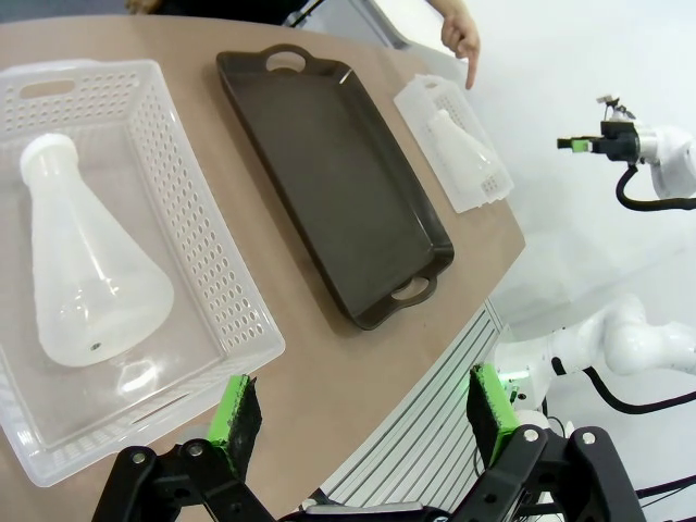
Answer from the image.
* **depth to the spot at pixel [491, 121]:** 150.5cm
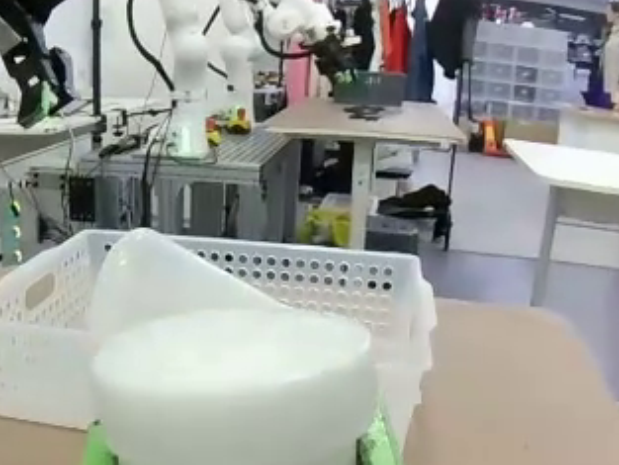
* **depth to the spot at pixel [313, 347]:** 13.5cm
